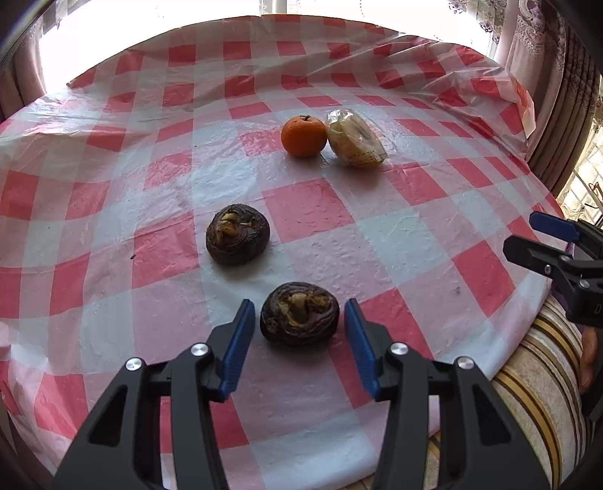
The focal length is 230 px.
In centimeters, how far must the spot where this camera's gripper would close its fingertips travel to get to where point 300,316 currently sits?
2.5

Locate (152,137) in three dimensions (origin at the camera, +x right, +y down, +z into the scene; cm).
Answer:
(-21.7, -16.3, 26.2)

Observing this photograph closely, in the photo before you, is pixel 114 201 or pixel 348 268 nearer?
pixel 348 268

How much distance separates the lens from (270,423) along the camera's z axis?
0.092 meters

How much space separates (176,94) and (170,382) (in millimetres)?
430

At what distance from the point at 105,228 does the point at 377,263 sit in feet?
0.774

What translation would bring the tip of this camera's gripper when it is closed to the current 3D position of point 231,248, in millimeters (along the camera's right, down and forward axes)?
(-40, -34, 1)

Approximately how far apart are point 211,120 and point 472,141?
425 mm

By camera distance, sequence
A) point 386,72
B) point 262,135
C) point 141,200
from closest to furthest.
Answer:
point 141,200, point 262,135, point 386,72

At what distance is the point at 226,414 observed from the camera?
94mm

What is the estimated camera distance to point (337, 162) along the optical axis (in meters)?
0.210

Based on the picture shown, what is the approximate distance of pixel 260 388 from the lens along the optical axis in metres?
0.103

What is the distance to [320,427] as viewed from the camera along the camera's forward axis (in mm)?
91

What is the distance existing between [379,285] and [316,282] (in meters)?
0.040

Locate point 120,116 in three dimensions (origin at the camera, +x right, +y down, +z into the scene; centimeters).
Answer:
(-29.1, -21.4, 24.5)

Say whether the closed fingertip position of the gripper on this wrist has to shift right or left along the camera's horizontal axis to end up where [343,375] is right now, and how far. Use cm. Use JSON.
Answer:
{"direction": "right", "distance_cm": 2.3}

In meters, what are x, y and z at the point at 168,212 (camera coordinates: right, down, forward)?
(-0.110, -0.030, 0.171)

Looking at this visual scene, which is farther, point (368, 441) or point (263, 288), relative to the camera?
point (263, 288)

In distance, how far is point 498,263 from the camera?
0.483 feet

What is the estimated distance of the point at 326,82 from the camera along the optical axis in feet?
1.280

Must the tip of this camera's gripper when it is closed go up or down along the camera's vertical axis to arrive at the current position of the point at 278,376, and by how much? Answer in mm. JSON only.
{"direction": "down", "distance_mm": 32}

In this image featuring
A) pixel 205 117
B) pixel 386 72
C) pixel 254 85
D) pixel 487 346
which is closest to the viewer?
pixel 487 346

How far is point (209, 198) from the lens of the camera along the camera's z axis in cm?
17.9

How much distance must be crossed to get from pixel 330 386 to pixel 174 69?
0.520 metres

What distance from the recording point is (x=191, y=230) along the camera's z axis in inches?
6.28

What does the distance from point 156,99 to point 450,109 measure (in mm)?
579

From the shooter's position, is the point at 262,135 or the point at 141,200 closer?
the point at 141,200
